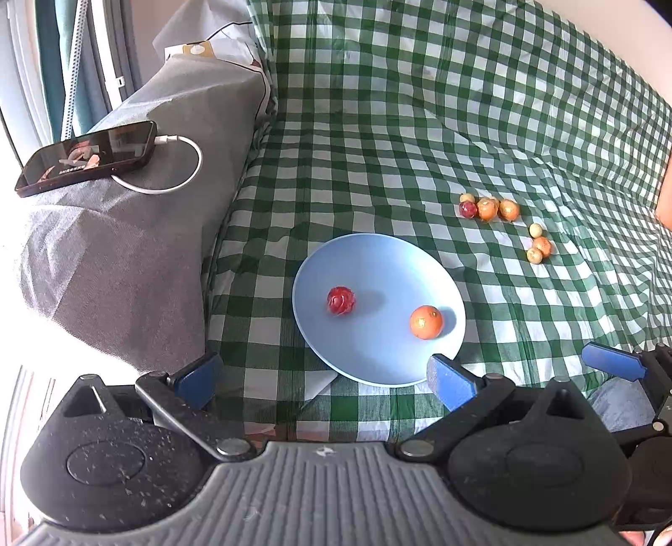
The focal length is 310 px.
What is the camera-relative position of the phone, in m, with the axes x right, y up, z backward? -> -0.224, 0.114, -0.212
